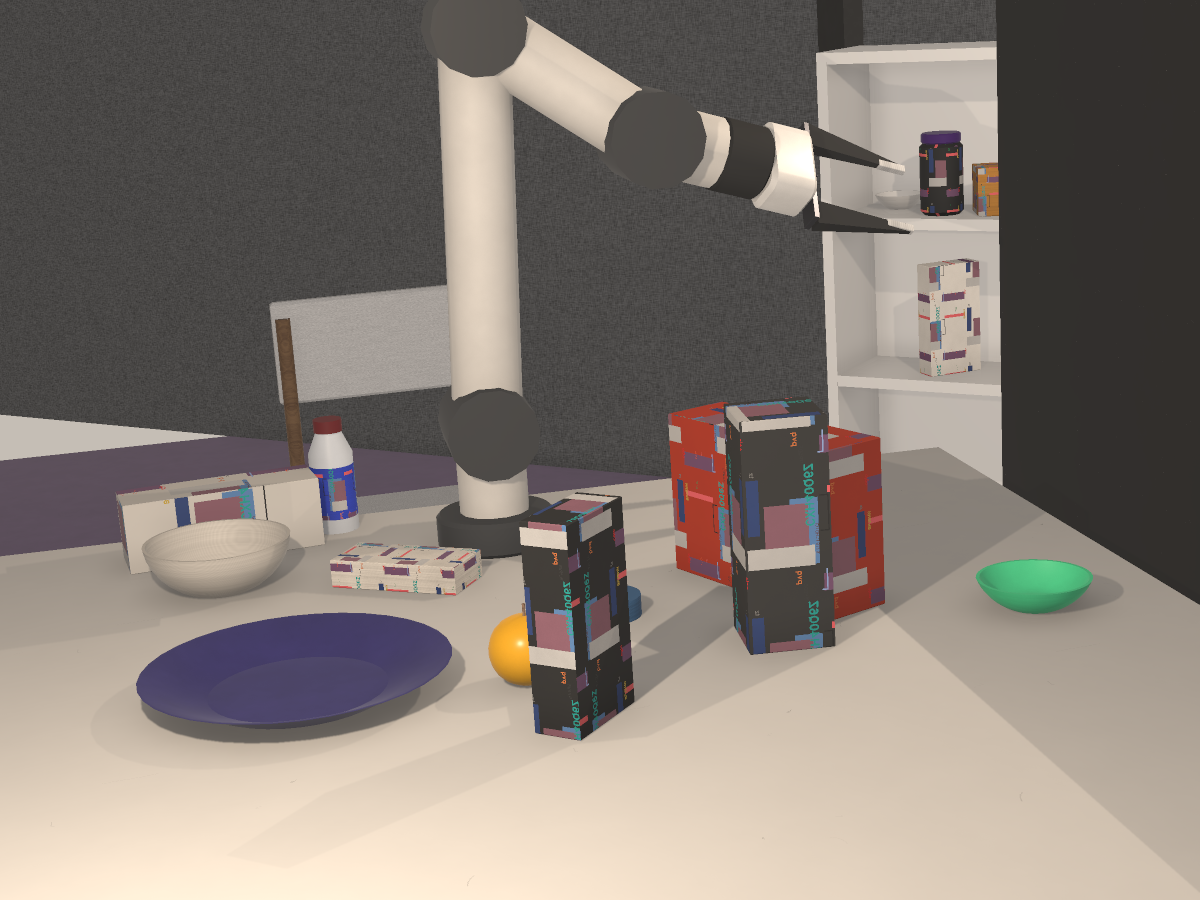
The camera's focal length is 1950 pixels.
Depth reading at the bottle at x=334, y=475 (metres)?
~2.03 meters

How far do you reckon the box at x=406, y=568 is from the bowl at x=1034, y=584 (metres)?
~0.58 meters

Which is closer to the camera if you compare the point at x=259, y=538 and the point at x=202, y=263?
The point at x=259, y=538

How far is the box at x=406, y=568 from me, looking through this camera (metres)?
~1.83 meters

how far between the point at x=51, y=10 and the bottle at x=334, y=475
Report lengths in metres.
~4.75 meters

Can you tell how far the point at x=745, y=35 is from the camera (metres)?
~5.05 meters

